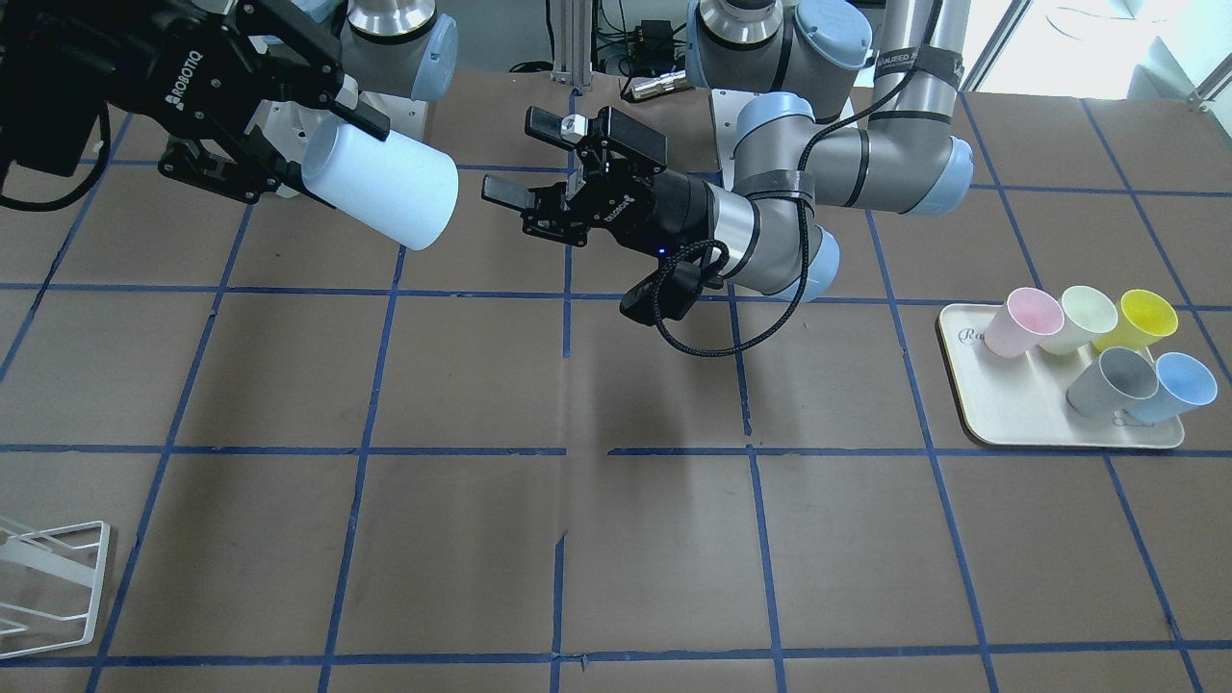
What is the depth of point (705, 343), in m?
0.940
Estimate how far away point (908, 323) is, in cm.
97.6
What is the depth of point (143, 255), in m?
0.971
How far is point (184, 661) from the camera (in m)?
0.714
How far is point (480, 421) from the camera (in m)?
0.868
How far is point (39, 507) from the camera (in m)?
0.782
